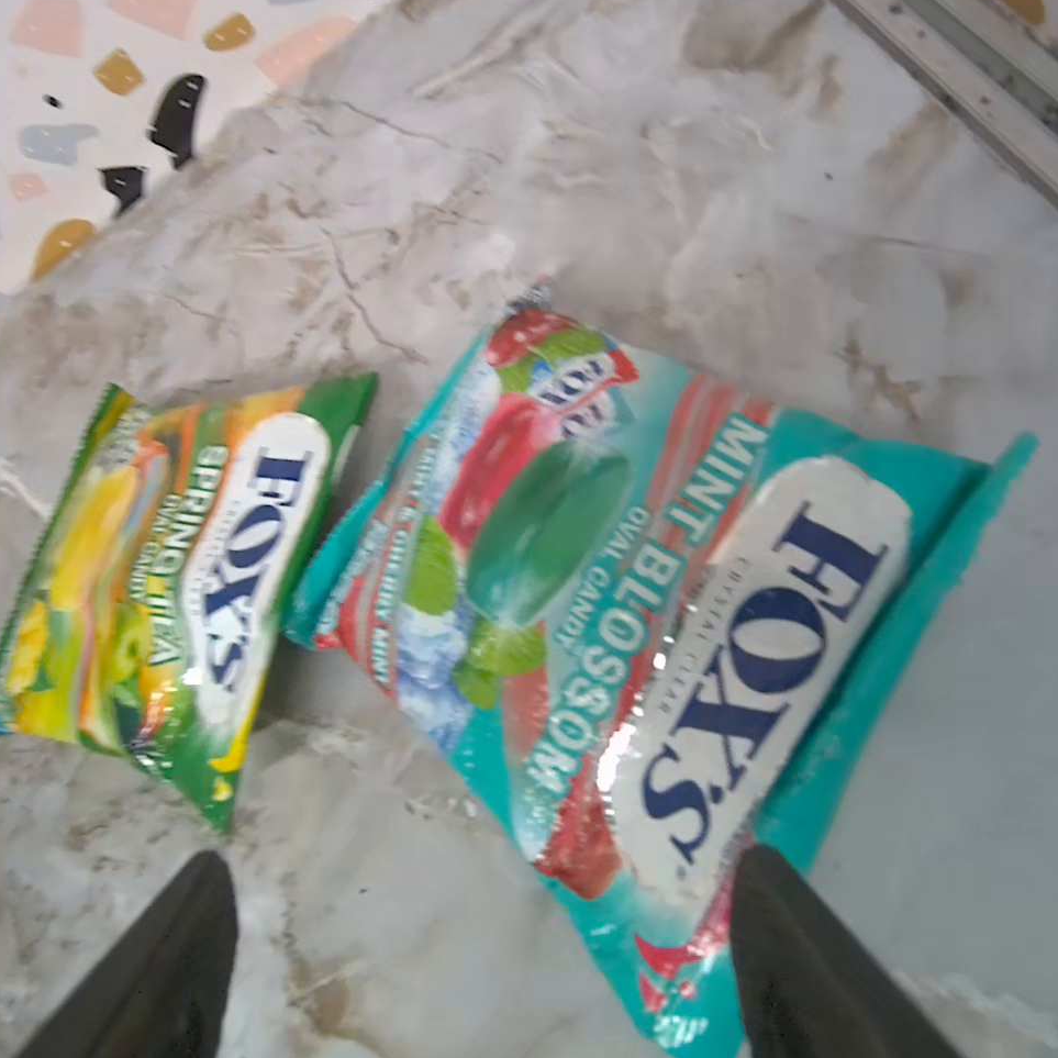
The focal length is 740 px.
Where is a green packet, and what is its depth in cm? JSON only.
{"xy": [187, 519], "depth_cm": 24.4}
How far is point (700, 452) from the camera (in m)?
0.173
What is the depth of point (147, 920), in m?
0.079
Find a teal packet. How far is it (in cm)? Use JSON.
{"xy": [634, 578], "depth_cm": 16.8}
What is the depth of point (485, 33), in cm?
33.5
